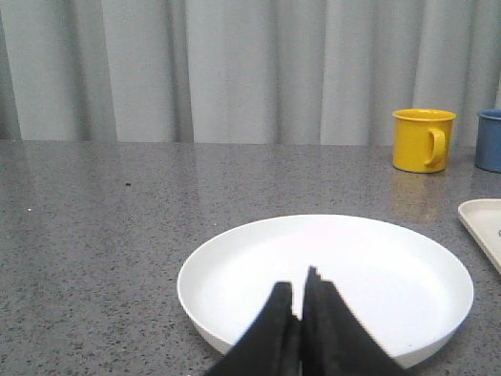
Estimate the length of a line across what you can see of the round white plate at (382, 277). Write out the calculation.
True size ≈ 17.8 cm
Opposite edges: (179, 276), (473, 299)
Size in pixels = √((473 − 179)² + (299 − 276)²) = 295 px
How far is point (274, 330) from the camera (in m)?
0.093
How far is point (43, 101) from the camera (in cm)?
70.9
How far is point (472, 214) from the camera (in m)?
0.440
